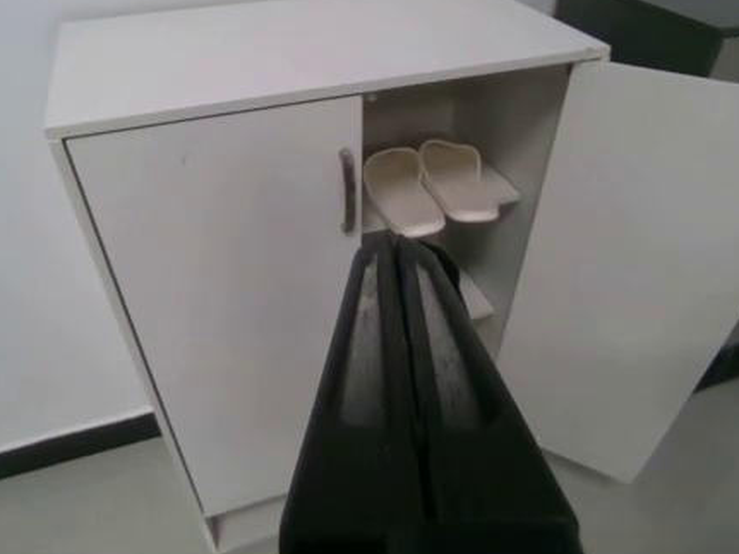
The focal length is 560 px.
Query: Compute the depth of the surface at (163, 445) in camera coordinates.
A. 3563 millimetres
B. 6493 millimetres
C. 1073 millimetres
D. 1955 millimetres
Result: C. 1073 millimetres
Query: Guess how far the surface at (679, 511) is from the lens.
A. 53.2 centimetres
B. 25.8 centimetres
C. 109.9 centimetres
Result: C. 109.9 centimetres
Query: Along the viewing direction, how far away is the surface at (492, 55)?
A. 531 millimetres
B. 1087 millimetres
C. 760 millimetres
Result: A. 531 millimetres
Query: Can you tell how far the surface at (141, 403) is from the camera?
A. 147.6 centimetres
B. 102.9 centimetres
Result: B. 102.9 centimetres
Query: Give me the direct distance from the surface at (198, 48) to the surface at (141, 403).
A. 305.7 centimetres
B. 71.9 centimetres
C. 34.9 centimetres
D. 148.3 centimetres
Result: B. 71.9 centimetres
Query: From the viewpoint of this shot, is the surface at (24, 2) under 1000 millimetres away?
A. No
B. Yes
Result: B. Yes
